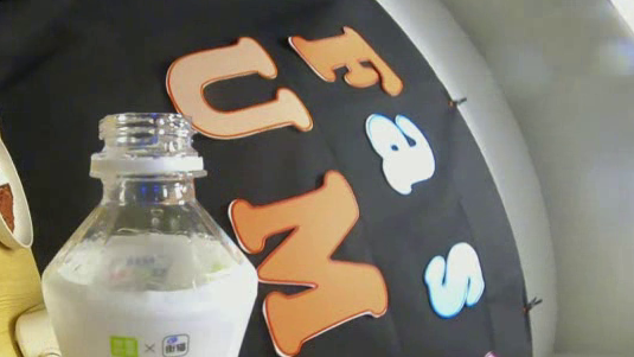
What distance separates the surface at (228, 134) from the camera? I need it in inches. That's 30.2 inches.
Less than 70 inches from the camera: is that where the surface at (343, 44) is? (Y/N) Y.
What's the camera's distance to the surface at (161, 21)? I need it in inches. The camera is 31.0 inches from the surface at (161, 21).
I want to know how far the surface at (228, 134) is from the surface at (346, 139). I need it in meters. Close to 0.289 meters.
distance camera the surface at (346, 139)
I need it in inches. Estimated at 36.1 inches.
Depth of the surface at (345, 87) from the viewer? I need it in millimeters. Its depth is about 985 millimeters.
